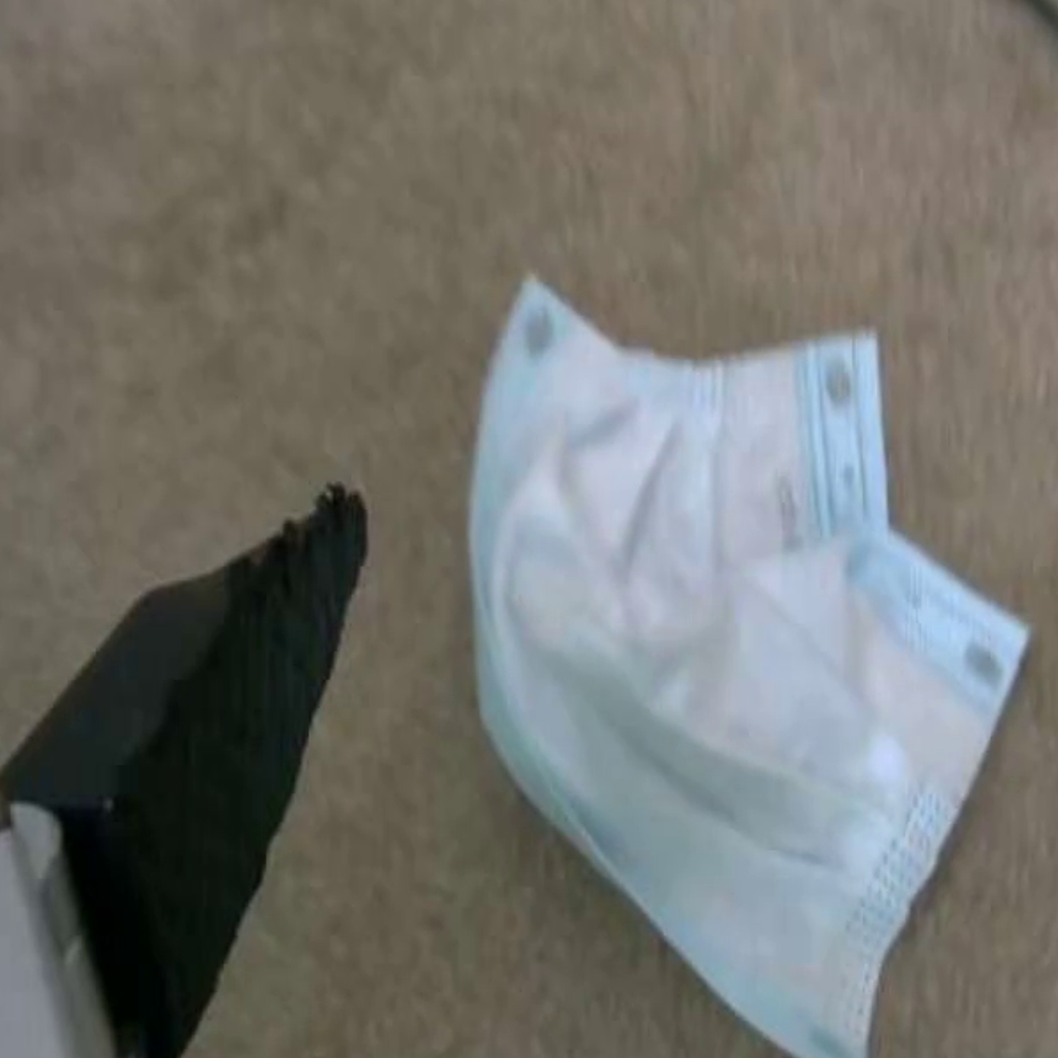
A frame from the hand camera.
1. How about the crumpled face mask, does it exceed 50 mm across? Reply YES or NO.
YES
